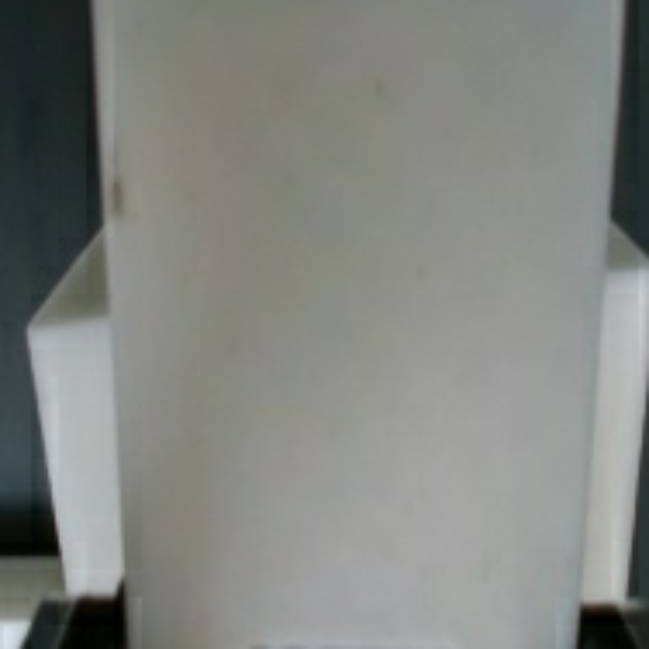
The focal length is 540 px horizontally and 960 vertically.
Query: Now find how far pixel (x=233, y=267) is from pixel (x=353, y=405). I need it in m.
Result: Roughly 0.02 meters.
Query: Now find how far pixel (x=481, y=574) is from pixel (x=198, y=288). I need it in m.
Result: Roughly 0.04 meters.
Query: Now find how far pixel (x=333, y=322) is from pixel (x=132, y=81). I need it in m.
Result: Roughly 0.03 meters.
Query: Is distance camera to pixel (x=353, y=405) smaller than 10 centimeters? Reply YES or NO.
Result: YES
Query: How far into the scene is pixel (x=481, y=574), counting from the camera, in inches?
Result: Looks like 3 inches.
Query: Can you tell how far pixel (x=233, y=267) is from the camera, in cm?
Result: It's roughly 7 centimeters from the lens.
